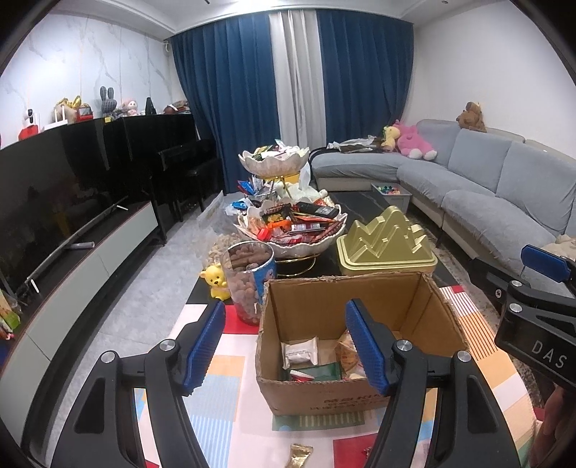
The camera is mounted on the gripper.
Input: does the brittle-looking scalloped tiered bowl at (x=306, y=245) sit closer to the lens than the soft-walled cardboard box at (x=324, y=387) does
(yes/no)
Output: No.
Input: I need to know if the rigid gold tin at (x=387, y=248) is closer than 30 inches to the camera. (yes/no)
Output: Yes.
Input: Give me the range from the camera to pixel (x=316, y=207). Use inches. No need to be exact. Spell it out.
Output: Twenty-three inches.
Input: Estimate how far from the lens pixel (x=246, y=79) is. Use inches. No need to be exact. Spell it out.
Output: Seventy-eight inches.
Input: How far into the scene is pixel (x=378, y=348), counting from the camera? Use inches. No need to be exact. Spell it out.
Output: Three inches.
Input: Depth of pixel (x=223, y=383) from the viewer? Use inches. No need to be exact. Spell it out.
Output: Twelve inches.
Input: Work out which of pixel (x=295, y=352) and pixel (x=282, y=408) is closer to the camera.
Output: Pixel (x=282, y=408).
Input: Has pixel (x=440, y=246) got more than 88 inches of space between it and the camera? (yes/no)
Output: No.
